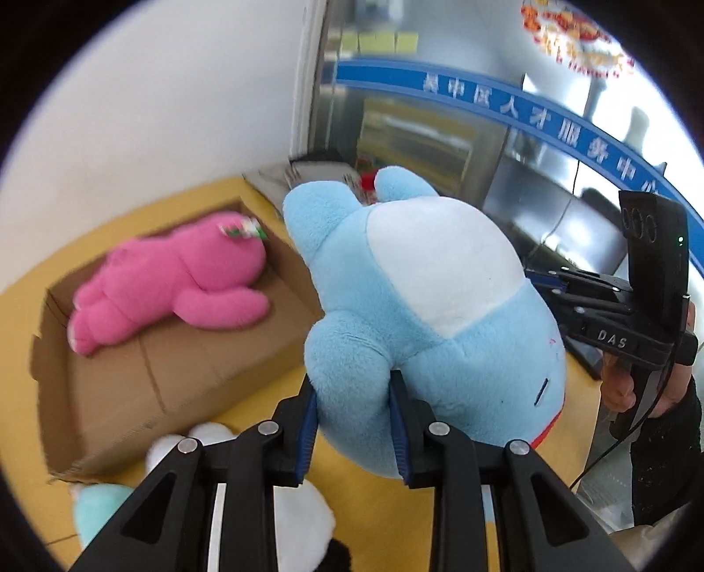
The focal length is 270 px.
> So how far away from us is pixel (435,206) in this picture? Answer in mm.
It's about 114 mm away.
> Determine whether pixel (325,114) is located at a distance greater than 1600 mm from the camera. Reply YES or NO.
NO.
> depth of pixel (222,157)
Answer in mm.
About 726 mm from the camera.
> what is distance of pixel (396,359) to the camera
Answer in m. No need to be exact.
Roughly 0.11 m from the viewpoint.
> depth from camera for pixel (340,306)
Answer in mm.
That's 114 mm.
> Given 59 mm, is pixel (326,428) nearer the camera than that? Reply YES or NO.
NO.
